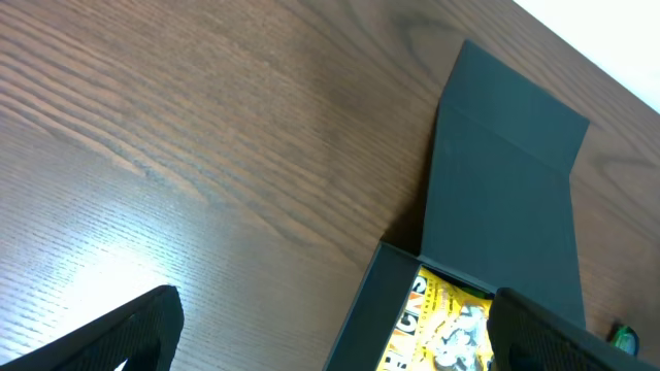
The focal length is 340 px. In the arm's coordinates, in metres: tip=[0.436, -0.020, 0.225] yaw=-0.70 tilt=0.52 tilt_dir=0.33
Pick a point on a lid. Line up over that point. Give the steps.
Lid: at (498, 240)
Going straight down, the gripper lands at: (262, 216)
Gap right in the picture ≈ 0.214 m
Gap up in the picture ≈ -0.021 m
Picture right, in the arm's axes = (cos(yaw), sin(yaw)) = (cos(-0.70), sin(-0.70)) = (0.765, -0.644)
Picture up, in the arm's axes = (-sin(yaw), cos(yaw)) = (0.644, 0.765)
Move = gap right · picture right + gap up · picture up = 0.214 · (0.765, -0.644) + (-0.021) · (0.644, 0.765) = (0.150, -0.154) m
New position = tip + move = (0.436, -0.020) + (0.150, -0.154) = (0.586, -0.174) m
Distance to move = √(0.150² + (-0.154)²) = 0.215 m
Already lined up (within 0.02 m)? 0.215 ≥ 0.02, so no
